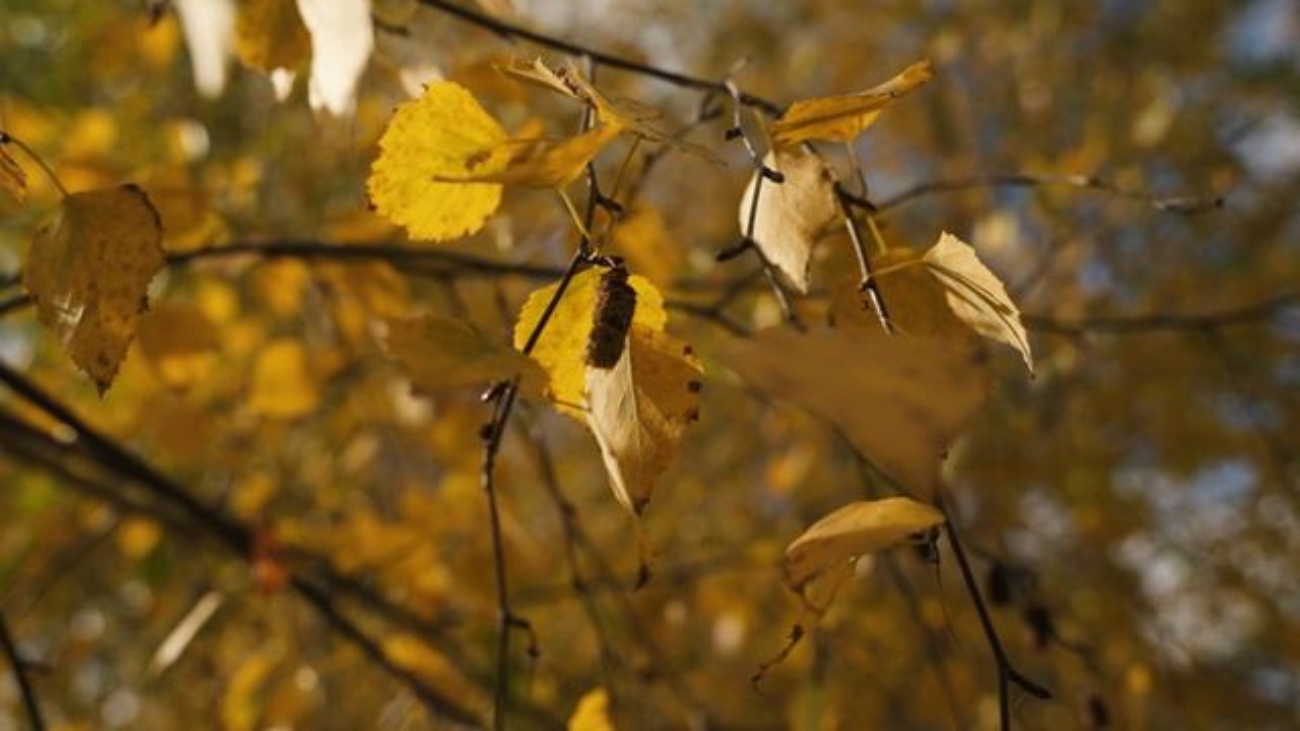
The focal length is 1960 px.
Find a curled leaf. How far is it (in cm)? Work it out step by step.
Pixel: (96, 275)
Edges: (82, 368), (108, 189)
Span in pixels = sqrt((108 - 82)^2 + (368 - 189)^2) = 181 px
True span: about 4.3 cm
Distance from the camera = focal length * true span / span in pixels = 1960 * 4.3 / 181 = 46.6 cm
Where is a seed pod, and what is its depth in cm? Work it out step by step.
Pixel: (610, 317)
Edges: (602, 366), (620, 264)
Span in pixels = sqrt((620 - 602)^2 + (366 - 264)^2) = 104 px
True span: about 2.2 cm
Distance from the camera = focal length * true span / span in pixels = 1960 * 2.2 / 104 = 41.5 cm
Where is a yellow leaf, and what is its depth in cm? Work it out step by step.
Pixel: (872, 390)
Edges: (726, 346), (965, 421)
Span in pixels = sqrt((965 - 726)^2 + (421 - 346)^2) = 250 px
True span: about 4.2 cm
Distance from the camera = focal length * true span / span in pixels = 1960 * 4.2 / 250 = 32.9 cm
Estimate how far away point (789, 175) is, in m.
0.47
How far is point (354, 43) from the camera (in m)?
0.48
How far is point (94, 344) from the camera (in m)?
0.47
